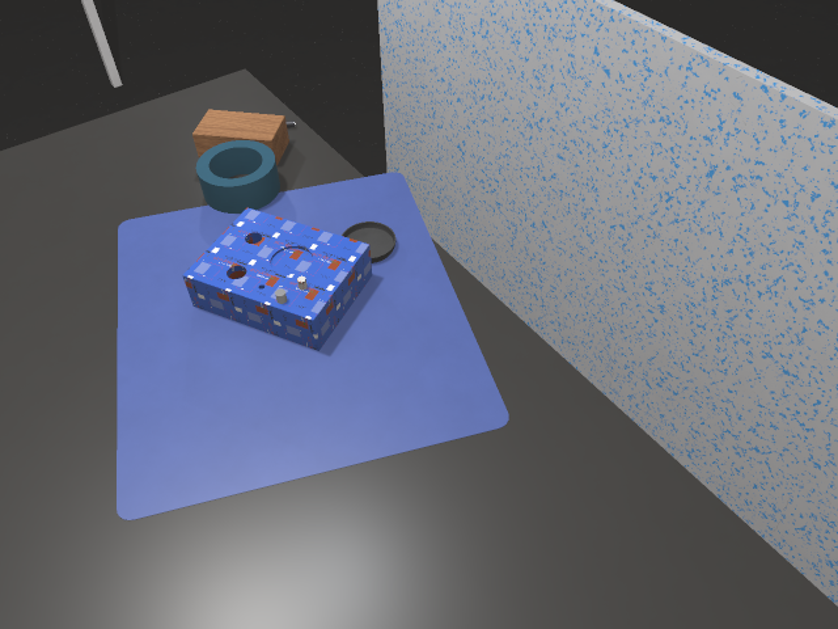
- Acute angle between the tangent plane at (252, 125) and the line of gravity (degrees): 90 deg
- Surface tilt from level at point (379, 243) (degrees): 0 deg
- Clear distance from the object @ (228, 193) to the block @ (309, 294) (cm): 5.9 cm
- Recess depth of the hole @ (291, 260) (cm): 0.3 cm
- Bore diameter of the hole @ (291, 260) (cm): 5.3 cm
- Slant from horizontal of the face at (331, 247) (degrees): 0 deg
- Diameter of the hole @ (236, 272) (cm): 2.4 cm
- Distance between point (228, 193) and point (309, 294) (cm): 25.6 cm
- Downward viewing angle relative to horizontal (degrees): 48 deg
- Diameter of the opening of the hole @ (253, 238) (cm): 2.2 cm
